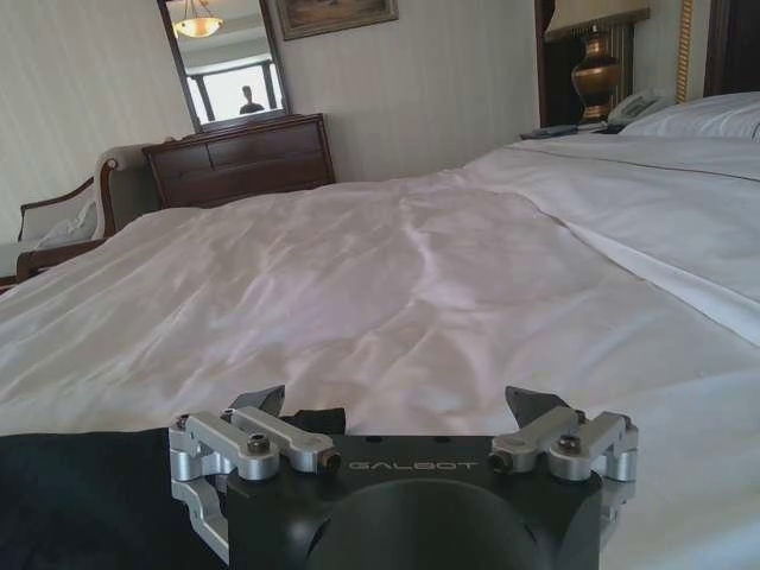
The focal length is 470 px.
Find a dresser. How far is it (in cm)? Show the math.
Pixel: (220, 166)
Opposite edges: (154, 179), (328, 147)
Apparent size = sqrt((328 - 154)^2 + (179 - 147)^2) = 177 px
True size: about 113.8 cm
Depth = focal length * true size / apparent size = 470 * 113.8 / 177 = 302.2 cm
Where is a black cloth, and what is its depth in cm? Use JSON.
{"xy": [88, 504], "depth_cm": 30.7}
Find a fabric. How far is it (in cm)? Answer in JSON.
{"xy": [578, 267], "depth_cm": 58.2}
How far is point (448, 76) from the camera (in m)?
3.300
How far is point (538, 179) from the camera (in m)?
0.896
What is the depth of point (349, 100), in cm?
332.4
